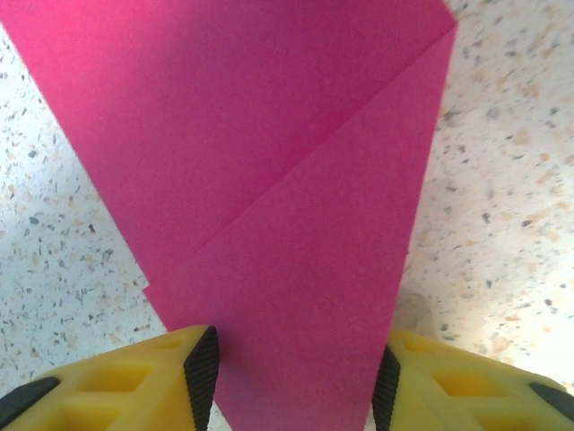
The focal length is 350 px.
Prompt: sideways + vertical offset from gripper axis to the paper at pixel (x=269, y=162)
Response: 6 mm left; 45 mm up.

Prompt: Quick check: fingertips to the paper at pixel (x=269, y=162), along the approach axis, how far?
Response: Approx. 15 mm.

